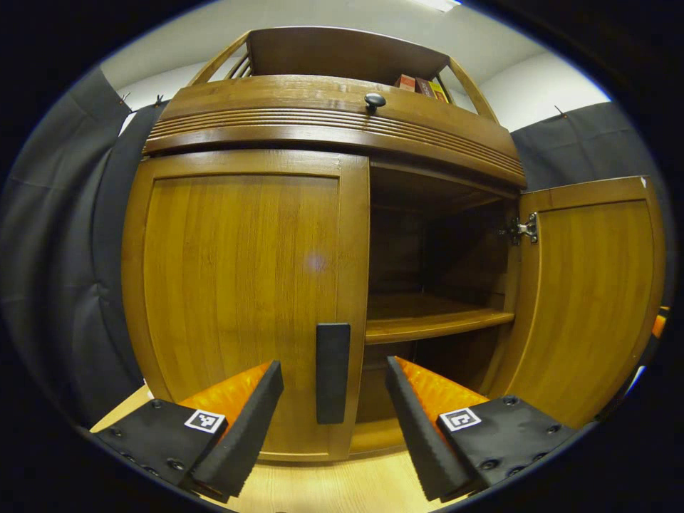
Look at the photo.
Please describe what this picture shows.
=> The picture shows a fisheye view of a brown wooden piece of furniture set before dark drapes, with a two-jawed black and orange gripper in the foreground.
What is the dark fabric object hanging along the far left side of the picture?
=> It appears to be a black curtain or cloth drape.
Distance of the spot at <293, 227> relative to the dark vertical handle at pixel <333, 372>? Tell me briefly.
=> Approximately 182 mm.
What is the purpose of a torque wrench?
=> A torque wrench is used to tighten a fastener to a specified torque.
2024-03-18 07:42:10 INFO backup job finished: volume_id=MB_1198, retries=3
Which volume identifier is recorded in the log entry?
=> MB_1198
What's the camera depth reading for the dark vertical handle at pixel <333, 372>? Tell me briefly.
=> The depth is 220 mm.
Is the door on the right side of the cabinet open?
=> Yes, the right-hand door of the cabinet is open.
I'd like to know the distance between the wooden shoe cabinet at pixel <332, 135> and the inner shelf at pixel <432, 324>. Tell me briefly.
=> About 304 mm apart.
